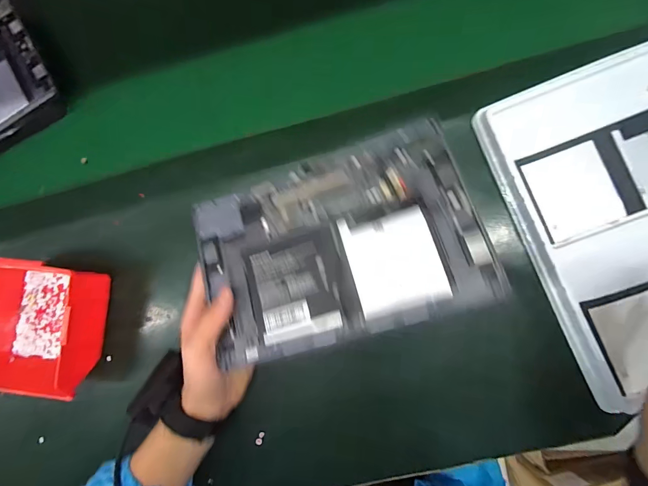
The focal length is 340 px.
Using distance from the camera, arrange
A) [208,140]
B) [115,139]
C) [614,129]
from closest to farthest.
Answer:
[614,129]
[115,139]
[208,140]

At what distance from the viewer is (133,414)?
33.1cm

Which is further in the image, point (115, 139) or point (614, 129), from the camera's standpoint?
point (115, 139)

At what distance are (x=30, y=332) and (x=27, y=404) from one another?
0.263 feet

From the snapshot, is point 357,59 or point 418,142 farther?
point 357,59

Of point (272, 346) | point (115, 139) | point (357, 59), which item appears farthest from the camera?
point (357, 59)

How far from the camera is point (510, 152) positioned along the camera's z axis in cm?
35.4

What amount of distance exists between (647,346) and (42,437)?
2.108 feet

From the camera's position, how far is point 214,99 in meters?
0.463

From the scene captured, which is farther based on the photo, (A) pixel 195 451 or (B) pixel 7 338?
(B) pixel 7 338

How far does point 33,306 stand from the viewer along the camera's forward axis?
1.265 ft

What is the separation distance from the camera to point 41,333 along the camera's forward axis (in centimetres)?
38.5

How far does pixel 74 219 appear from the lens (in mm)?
406

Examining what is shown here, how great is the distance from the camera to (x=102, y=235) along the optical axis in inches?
16.18

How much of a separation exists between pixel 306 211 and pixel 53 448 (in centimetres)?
40.1

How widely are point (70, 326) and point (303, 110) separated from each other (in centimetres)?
41.2

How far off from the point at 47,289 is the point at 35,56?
284 millimetres

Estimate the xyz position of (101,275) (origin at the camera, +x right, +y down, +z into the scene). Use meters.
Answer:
(-0.240, 0.035, 0.360)

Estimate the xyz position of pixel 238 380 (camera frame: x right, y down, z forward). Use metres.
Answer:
(-0.086, 0.137, 0.338)

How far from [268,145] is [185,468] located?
337 millimetres

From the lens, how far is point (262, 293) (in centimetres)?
31.8

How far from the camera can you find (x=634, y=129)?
0.350 metres

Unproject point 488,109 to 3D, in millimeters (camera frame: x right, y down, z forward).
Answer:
(168, -138, 361)
